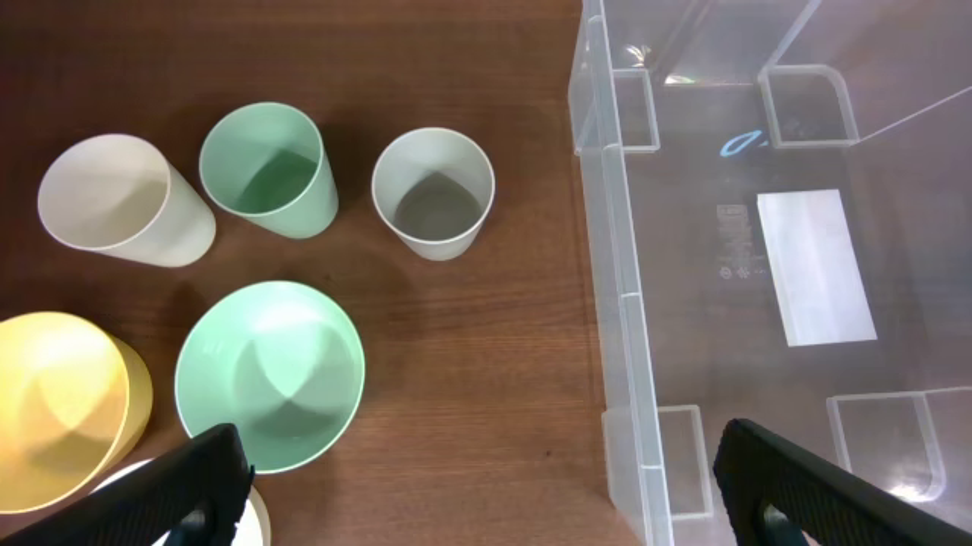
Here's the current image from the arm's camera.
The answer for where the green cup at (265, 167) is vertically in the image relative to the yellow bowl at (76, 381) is up.
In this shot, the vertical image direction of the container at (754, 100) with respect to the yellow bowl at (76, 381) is up.
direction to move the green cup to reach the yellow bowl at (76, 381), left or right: left
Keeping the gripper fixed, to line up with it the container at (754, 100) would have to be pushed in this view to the left.
